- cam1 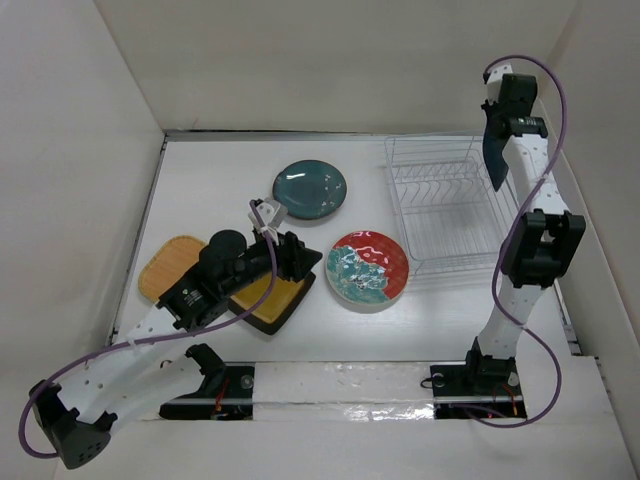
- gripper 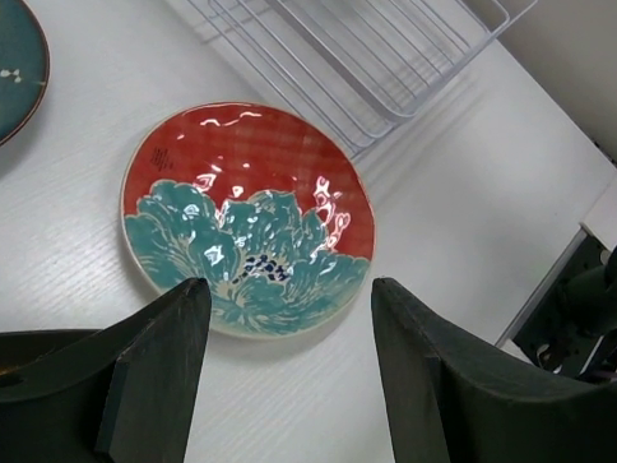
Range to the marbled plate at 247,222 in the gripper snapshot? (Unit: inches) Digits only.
16.7
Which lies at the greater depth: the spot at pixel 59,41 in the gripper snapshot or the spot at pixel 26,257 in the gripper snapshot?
spot at pixel 59,41 in the gripper snapshot
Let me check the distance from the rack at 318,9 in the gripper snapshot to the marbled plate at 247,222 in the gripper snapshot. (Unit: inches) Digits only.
12.0
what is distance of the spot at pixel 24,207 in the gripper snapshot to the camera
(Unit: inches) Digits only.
14.6
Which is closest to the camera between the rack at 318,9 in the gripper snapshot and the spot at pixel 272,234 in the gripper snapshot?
spot at pixel 272,234 in the gripper snapshot
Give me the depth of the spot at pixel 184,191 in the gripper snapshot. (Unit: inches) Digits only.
16.2
